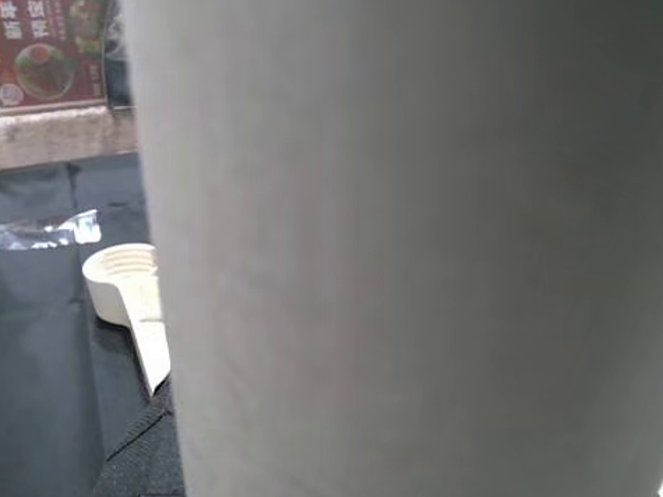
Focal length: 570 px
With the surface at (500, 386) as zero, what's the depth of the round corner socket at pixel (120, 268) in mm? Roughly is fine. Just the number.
309
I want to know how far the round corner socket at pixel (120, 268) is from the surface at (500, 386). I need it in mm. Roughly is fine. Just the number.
344
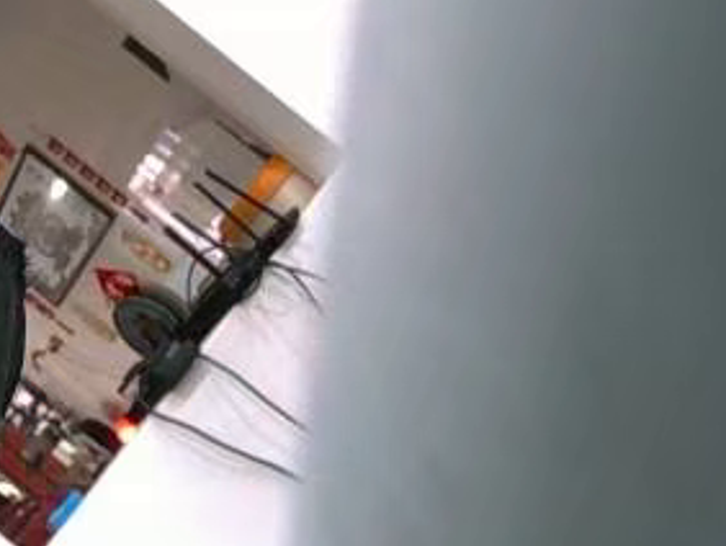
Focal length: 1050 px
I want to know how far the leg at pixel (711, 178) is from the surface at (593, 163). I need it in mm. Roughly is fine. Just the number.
11
